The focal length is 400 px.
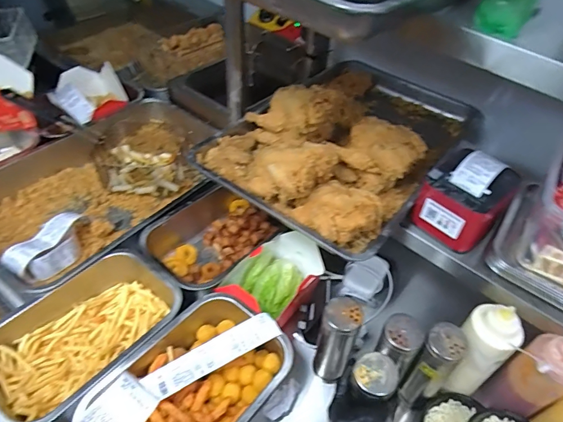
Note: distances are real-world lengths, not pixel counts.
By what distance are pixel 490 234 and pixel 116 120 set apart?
1000 mm

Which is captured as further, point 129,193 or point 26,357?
point 129,193

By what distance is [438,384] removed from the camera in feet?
2.171

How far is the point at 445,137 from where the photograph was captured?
3.047ft

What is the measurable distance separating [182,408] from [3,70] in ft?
3.447

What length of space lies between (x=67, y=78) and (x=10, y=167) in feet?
1.145

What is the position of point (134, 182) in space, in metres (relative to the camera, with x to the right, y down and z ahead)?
(-0.387, -0.075, 1.105)

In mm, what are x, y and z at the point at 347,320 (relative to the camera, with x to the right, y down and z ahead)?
(104, 172, 628)

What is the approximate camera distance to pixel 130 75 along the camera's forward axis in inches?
56.27

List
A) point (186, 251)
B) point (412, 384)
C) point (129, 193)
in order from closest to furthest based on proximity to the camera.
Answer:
point (412, 384), point (186, 251), point (129, 193)

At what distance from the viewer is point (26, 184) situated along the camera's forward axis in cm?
106.0

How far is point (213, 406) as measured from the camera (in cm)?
69.1

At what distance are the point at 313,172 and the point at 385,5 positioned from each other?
0.319m

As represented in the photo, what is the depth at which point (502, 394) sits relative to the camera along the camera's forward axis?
682 millimetres

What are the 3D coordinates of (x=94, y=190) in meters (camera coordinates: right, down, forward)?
(-0.482, -0.053, 1.093)

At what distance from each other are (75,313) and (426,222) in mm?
684

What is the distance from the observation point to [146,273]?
2.857 ft

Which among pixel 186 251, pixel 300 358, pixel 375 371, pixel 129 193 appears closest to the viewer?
pixel 375 371

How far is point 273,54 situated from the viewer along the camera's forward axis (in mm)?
1280

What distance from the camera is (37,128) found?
1.123 meters

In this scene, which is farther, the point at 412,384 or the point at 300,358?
the point at 300,358

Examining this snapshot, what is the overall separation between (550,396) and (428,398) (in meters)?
0.187

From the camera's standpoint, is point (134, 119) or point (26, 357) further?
point (134, 119)
